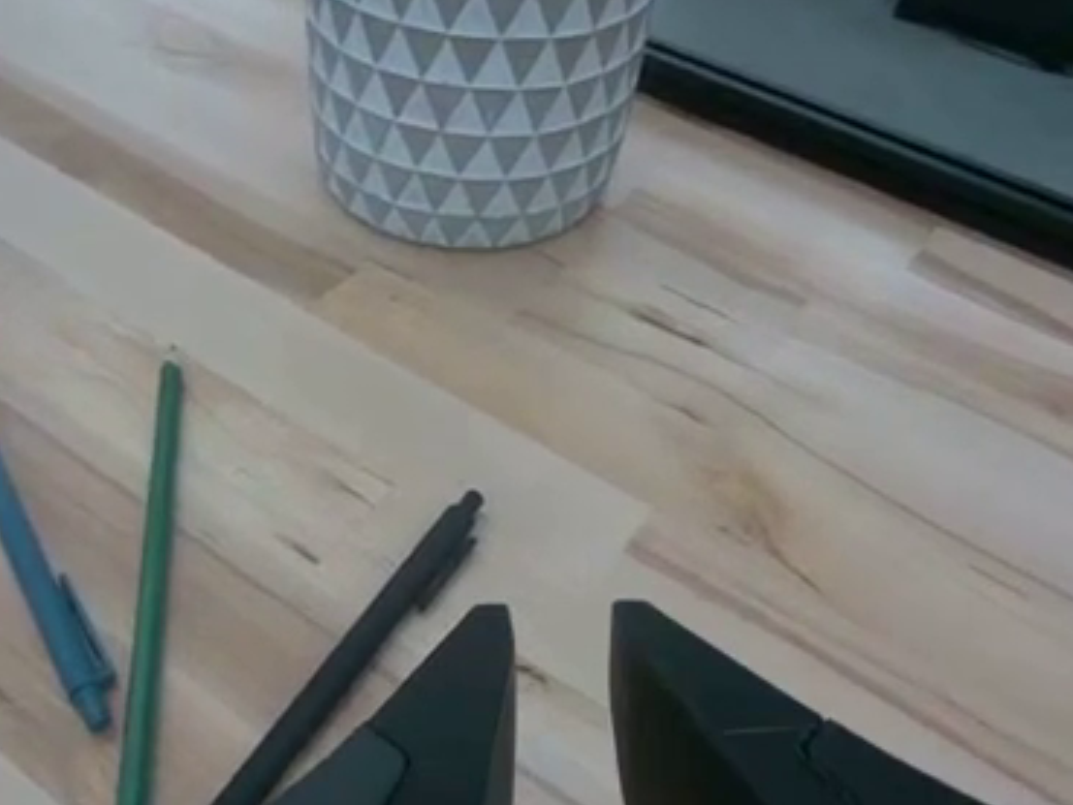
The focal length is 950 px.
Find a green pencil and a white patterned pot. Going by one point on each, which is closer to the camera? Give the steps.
Green pencil: at (143, 600), depth ≈ 27.0 cm
White patterned pot: at (475, 77), depth ≈ 32.2 cm
Depths: 27.0 < 32.2
Closer: green pencil
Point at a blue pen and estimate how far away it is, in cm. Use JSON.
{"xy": [27, 553], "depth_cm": 27.5}
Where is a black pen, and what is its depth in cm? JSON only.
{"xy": [353, 669], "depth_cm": 25.7}
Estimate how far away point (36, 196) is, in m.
0.391
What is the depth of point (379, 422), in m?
0.323
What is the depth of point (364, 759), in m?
0.068
